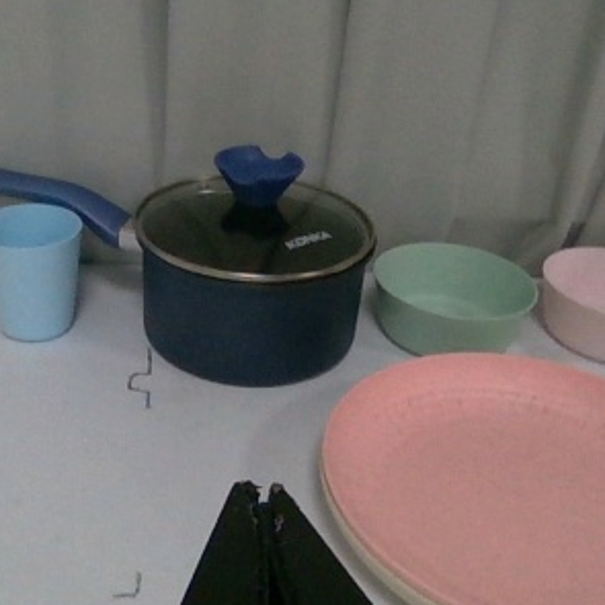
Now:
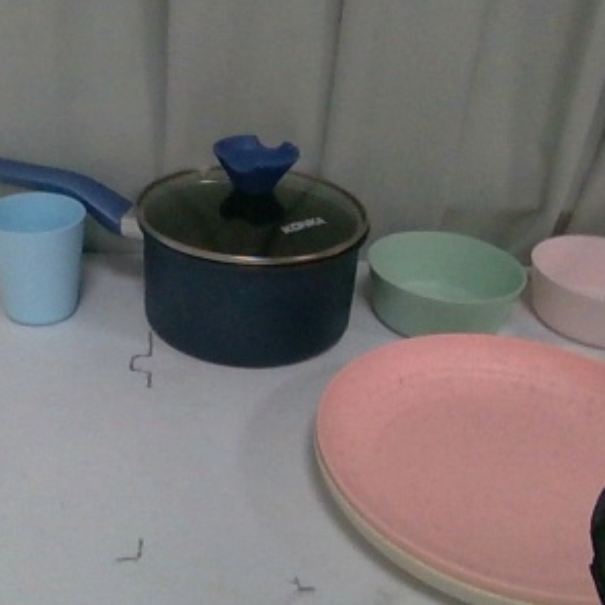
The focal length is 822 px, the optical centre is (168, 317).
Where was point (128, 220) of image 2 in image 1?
[126, 233]
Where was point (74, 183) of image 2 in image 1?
[71, 194]
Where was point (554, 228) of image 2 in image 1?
[566, 239]
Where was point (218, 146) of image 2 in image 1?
[219, 157]
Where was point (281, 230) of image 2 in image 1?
[285, 245]
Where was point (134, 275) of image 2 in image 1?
[133, 289]
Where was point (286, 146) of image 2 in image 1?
[289, 157]
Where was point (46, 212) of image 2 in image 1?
[41, 225]
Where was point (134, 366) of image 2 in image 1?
[132, 384]
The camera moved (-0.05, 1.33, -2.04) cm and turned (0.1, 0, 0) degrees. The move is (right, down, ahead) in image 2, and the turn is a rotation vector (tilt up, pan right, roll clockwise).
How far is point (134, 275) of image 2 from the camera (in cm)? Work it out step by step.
Same point in image 1: (133, 289)
Lens distortion: small
Corrected for the turn = (133, 289) rotated by (-0.1, 0, 0) degrees = (133, 290)
Parallax in y = 290 - 275 = 15 px
Pixels from centre = 290 - 317 = -27 px
Depth = (focal length × move down - pixels from centre × move ahead) / parallax = (822 × 1.33 - (-27) × (-2.04)) / 15 = (1093.26 - 55.08) / 15 = 1038.18 / 15 = 69.2 cm
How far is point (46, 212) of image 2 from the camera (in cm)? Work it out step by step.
Same point in image 1: (41, 225)
Lens distortion: small
Corrected for the turn = (41, 225) rotated by (-0.1, 0, 0) degrees = (41, 226)
Parallax in y = 226 - 212 = 14 px
Pixels from centre = 226 - 317 = -91 px
Depth = (focal length × move down - pixels from centre × move ahead) / parallax = (822 × 1.33 - (-91) × (-2.04)) / 14 = (1093.26 - 185.64) / 14 = 907.62 / 14 = 64.8 cm
